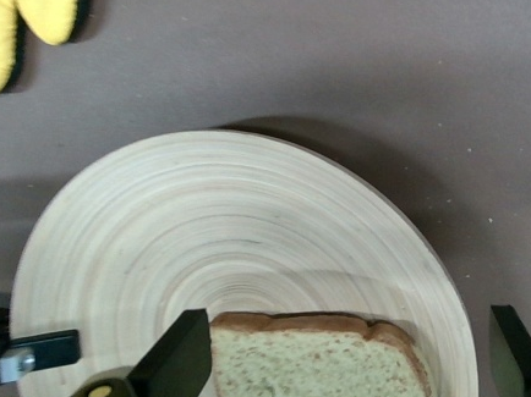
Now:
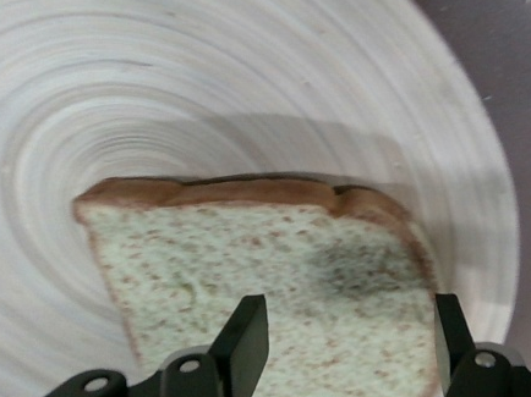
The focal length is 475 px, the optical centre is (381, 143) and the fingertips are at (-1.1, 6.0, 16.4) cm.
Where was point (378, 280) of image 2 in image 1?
[393, 384]
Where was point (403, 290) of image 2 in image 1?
[408, 391]
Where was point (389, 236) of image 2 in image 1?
[399, 354]
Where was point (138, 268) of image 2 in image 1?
[239, 374]
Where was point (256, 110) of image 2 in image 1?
[317, 268]
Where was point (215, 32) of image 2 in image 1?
[300, 227]
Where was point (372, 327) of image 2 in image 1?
out of view
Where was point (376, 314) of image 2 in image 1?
out of view
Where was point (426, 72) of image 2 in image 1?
[415, 254]
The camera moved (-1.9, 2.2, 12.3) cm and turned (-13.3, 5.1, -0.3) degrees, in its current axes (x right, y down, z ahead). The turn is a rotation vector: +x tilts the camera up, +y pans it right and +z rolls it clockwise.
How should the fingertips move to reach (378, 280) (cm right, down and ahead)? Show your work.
Match in image 1: (393, 384)
Lens distortion: small
Corrected for the turn = (393, 384) rotated by (13.3, -5.1, 0.3) degrees = (350, 258)
Shift in x = 350 - 378 = -28 px
Pixels from centre = 350 - 381 = -31 px
Depth = (focal length * move right - pixels from centre * move ahead) / shift = (475 * (-1.9) - (-31) * 12.3) / (-28) = (-902.5 - (-381.3)) / (-28) = -521.2 / (-28) = 18.6 cm
Right of the camera = (x - centre x) * depth / focal length = (378 - 381) * 18.6 / 475 = -0.1 cm
Down from the camera = (y - centre y) * depth / focal length = (280 - 143) * 18.6 / 475 = 5.4 cm
Offset = (right, down, depth) - fingertips = (-0.1, 5.4, 18.6) - (-1.1, 6.0, 16.4) = (1.0, -0.6, 2.2) cm
Between the fingers? no
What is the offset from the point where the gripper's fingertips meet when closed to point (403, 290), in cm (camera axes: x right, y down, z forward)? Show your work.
Match in image 1: (408, 391)
Lens distortion: small
Corrected for the turn = (408, 391) rotated by (13.3, -5.1, 0.3) degrees = (364, 264)
Shift in x = 364 - 403 = -39 px
Pixels from centre = 364 - 381 = -17 px
Depth = (focal length * move right - pixels from centre * move ahead) / shift = (475 * (-1.9) - (-17) * 12.3) / (-39) = (-902.5 - (-209.1)) / (-39) = -693.4 / (-39) = 17.8 cm
Right of the camera = (x - centre x) * depth / focal length = (403 - 381) * 17.8 / 475 = 0.8 cm
Down from the camera = (y - centre y) * depth / focal length = (290 - 143) * 17.8 / 475 = 5.5 cm
Offset = (right, down, depth) - fingertips = (0.8, 5.5, 17.8) - (-1.1, 6.0, 16.4) = (1.9, -0.5, 1.4) cm
Between the fingers? maybe
